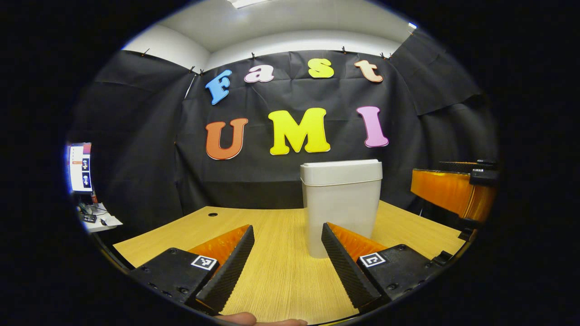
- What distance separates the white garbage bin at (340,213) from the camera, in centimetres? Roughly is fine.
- 28 centimetres or so.
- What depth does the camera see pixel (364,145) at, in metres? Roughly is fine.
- The camera is 0.75 metres from pixel (364,145).
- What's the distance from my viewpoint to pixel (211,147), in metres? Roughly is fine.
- Roughly 0.81 metres.
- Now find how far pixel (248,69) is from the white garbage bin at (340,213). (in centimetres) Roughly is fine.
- 122 centimetres or so.
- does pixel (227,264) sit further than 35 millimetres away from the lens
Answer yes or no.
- yes
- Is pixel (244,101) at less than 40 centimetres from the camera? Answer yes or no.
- no
